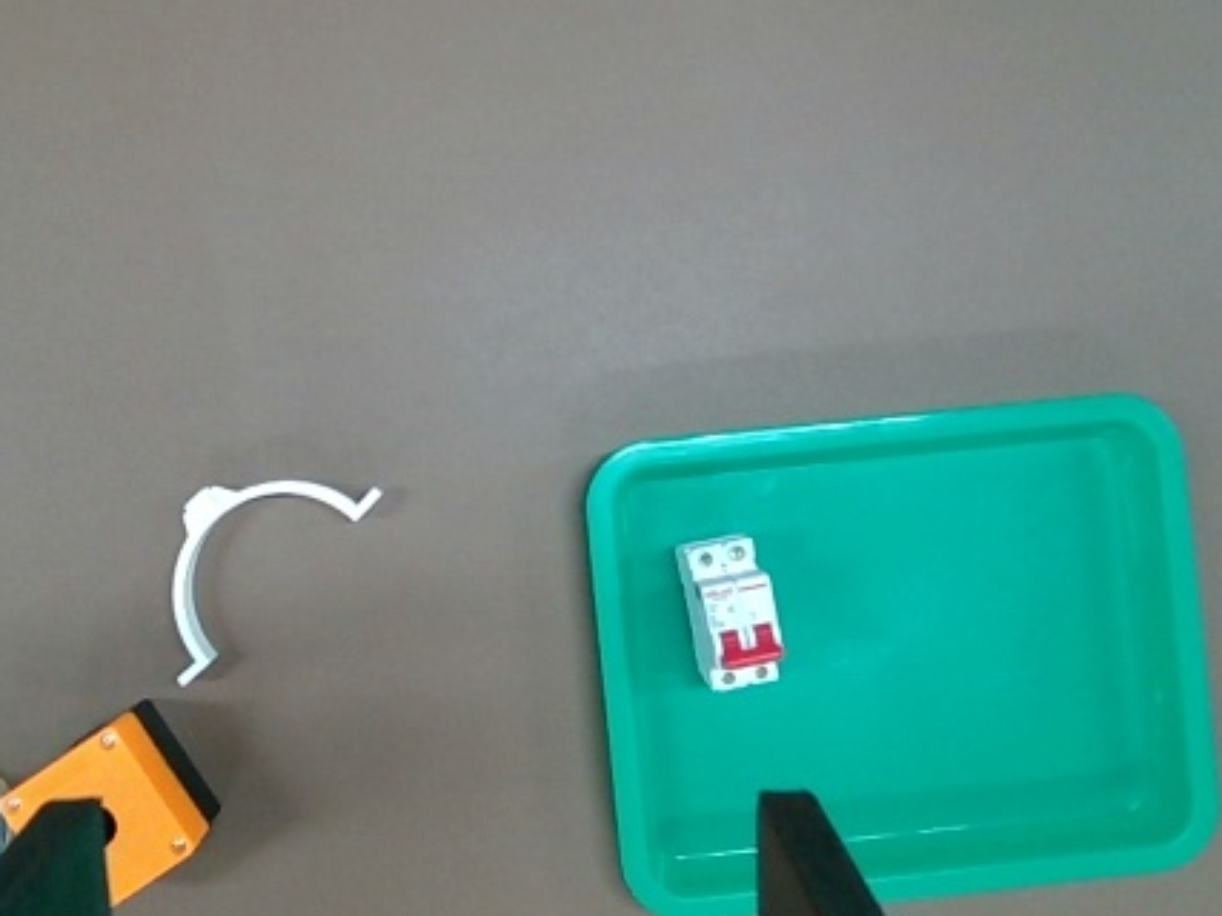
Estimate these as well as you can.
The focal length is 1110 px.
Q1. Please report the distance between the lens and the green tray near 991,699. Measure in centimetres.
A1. It's 62.9 centimetres away.

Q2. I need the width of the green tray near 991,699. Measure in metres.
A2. About 0.333 metres across.

